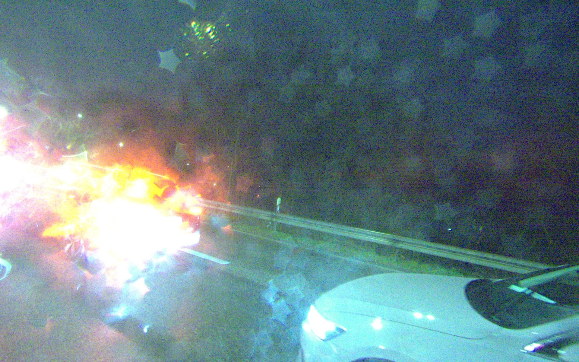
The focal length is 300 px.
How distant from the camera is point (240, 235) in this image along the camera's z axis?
391 inches

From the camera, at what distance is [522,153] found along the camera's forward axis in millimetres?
12975

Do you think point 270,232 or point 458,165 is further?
point 458,165

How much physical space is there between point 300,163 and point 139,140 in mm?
13684

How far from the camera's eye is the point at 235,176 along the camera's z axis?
1623 centimetres

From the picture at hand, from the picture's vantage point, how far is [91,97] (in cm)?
3307

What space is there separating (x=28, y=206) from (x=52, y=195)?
0.72 m

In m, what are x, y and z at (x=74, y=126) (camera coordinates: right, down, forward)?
(-24.23, -6.70, 33.28)

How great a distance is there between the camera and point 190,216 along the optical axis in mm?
4946

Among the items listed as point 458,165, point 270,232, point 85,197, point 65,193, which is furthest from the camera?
point 458,165

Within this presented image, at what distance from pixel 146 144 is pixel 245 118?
32.7 ft

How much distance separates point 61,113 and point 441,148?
3889 cm

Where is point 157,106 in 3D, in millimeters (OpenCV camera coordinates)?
(-16993, -10200, 37945)

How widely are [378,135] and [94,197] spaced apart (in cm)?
1356

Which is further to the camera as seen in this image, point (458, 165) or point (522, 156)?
point (458, 165)

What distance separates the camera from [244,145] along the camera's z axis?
1760cm

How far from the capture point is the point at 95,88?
3811cm

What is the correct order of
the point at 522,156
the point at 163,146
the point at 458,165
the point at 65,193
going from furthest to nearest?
the point at 458,165 → the point at 163,146 → the point at 522,156 → the point at 65,193

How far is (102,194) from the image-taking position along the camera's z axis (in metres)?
4.38

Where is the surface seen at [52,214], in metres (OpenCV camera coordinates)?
(-3.90, 0.39, 4.85)

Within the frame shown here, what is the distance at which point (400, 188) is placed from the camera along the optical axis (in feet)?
47.9

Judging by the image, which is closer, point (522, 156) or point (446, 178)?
point (522, 156)

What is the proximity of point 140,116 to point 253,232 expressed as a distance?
37836 millimetres
